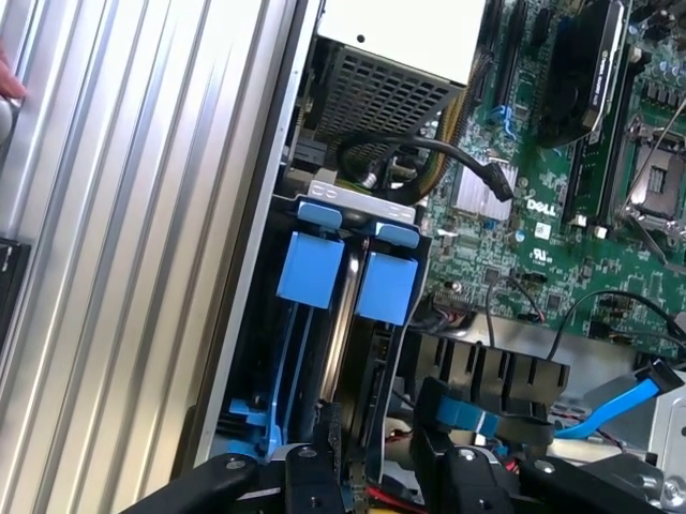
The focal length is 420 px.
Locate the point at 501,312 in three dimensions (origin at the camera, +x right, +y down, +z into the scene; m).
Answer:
(0.125, 0.040, 0.332)

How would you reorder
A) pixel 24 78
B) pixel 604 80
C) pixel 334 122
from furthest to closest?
pixel 24 78 > pixel 604 80 > pixel 334 122

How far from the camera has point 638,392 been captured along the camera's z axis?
0.703 feet

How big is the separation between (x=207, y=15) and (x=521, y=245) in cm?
30.0

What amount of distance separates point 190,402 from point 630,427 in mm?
302

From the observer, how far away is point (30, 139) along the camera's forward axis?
28.9 cm

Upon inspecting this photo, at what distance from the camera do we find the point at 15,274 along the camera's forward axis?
272 mm

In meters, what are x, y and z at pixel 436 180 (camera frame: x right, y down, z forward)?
(0.055, -0.047, 0.243)

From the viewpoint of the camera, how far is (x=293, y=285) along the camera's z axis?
0.531 ft

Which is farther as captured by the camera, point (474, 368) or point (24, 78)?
point (24, 78)

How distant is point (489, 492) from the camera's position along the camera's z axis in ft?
0.312

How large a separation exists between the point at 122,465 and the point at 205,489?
26.0cm

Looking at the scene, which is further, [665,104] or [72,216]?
[665,104]

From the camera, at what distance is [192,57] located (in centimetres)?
31.3

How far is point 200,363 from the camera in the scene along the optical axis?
0.311m

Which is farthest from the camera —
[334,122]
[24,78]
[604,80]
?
[24,78]

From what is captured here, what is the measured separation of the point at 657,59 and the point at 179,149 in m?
0.405

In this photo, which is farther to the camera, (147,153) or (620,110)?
(620,110)

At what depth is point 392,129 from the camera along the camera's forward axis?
0.225 meters

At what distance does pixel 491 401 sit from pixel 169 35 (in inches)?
13.20

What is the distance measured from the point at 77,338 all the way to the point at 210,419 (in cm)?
20.6

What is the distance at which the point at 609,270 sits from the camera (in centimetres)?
35.0

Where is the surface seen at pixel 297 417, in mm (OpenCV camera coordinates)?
(-20, 68, 184)
